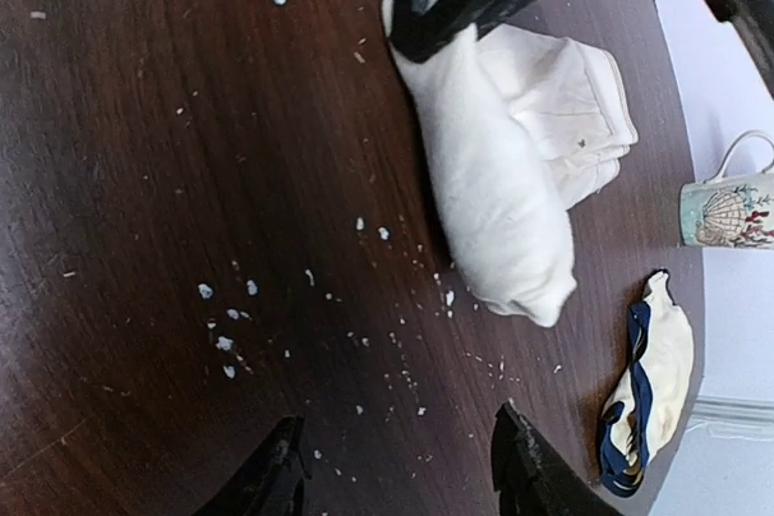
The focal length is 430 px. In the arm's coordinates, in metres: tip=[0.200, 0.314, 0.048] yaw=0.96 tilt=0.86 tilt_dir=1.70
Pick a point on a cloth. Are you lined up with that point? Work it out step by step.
Cloth: pixel (641, 413)
Where the gripper would land if it went straight down: (320, 398)
Gap right in the image ≈ 0.263 m
Gap up in the image ≈ -0.084 m
Image right, in the arm's axes = (cos(yaw), sin(yaw)) = (cos(0.96), sin(0.96)) = (0.574, 0.819)
Image up, in the arm's axes = (-sin(yaw), cos(yaw)) = (-0.819, 0.574)
Move = gap right × image right + gap up × image up = 0.263 × (0.574, 0.819) + (-0.084) × (-0.819, 0.574) = (0.220, 0.167) m
New position = tip + move = (0.200, 0.314) + (0.220, 0.167) = (0.420, 0.481) m
Distance to move = √(0.220² + 0.167²) = 0.276 m
Lined up (within 0.02 m)? 0.276 ≥ 0.02, so no
